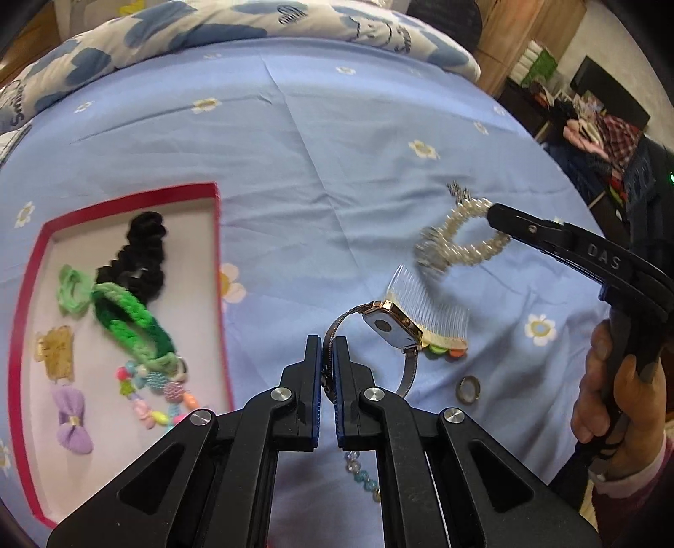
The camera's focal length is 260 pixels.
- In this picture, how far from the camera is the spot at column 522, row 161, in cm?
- Its depth is about 44.2 cm.
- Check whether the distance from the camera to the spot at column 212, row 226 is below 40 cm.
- yes
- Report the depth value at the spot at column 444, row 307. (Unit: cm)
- Around 20.8 cm.
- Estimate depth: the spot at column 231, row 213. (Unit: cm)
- 21.7 cm, roughly.
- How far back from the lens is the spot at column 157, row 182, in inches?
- It's 8.6 in away.
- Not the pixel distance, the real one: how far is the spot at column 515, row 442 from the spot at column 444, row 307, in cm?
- Looks like 14.6 cm.
